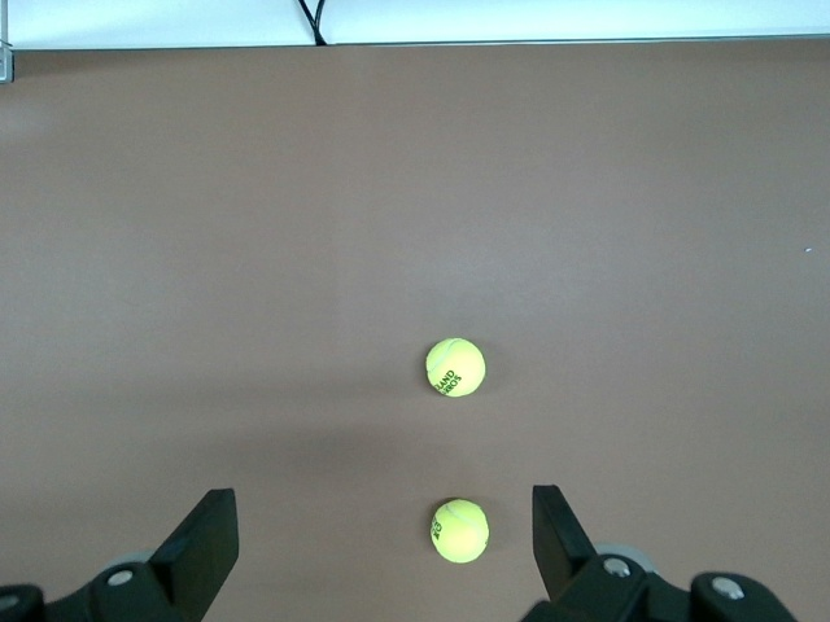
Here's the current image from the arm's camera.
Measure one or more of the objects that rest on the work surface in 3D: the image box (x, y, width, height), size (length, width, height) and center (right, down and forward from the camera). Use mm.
yellow tennis ball: [431, 499, 58, 65]; [63, 61, 59]; [52, 252, 581] mm
yellow tennis ball: [425, 338, 61, 59]; [63, 62, 54]; [46, 64, 585] mm

